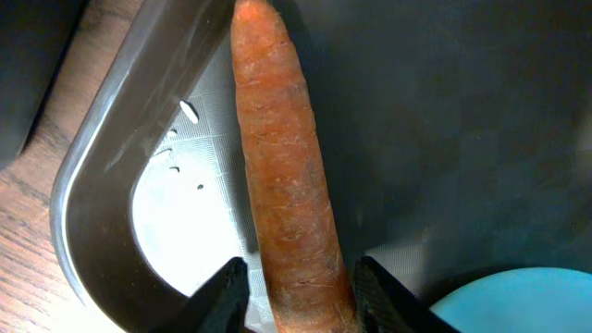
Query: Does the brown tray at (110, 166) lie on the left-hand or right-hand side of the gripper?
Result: left
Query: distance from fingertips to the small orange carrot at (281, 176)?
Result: 1.5 in
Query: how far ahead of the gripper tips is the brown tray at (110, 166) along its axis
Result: 0.2 in
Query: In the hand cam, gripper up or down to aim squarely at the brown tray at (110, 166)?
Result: up
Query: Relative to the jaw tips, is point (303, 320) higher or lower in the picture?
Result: lower
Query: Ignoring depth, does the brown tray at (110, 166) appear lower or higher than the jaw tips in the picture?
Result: higher
